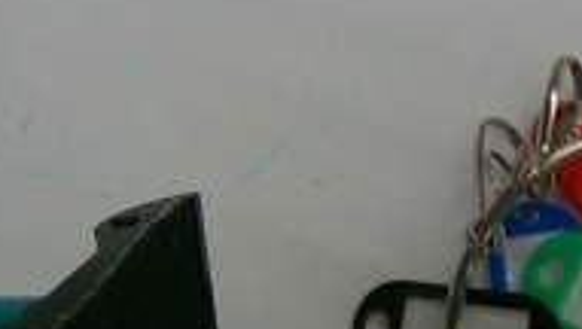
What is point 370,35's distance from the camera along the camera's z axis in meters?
0.182

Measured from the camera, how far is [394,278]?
6.06 inches

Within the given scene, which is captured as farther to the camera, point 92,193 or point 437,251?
point 92,193

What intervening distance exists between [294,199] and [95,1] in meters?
0.093

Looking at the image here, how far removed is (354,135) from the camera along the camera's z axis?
0.172m

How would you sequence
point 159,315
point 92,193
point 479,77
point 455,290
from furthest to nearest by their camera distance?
point 92,193, point 479,77, point 455,290, point 159,315

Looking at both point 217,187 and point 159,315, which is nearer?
point 159,315

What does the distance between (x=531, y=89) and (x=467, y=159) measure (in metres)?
0.025

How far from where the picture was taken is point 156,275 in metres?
0.087

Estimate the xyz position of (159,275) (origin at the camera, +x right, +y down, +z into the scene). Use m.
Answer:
(-0.016, 0.014, 0.088)

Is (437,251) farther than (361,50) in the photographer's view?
No

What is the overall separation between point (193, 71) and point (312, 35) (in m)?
0.035

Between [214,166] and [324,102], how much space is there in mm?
33

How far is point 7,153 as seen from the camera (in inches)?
7.99

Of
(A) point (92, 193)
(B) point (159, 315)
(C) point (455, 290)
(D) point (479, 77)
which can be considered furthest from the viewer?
(A) point (92, 193)

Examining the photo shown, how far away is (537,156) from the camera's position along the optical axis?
6.00 inches

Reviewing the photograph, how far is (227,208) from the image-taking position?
0.175 meters

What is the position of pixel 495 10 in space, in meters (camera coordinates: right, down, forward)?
(0.055, -0.042, 0.173)

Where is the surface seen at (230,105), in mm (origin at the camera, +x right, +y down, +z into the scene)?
(-15, -16, 187)

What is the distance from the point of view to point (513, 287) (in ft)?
0.466

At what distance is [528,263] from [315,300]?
5.1cm

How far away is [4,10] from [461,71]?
142 mm

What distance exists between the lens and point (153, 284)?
8.6 centimetres
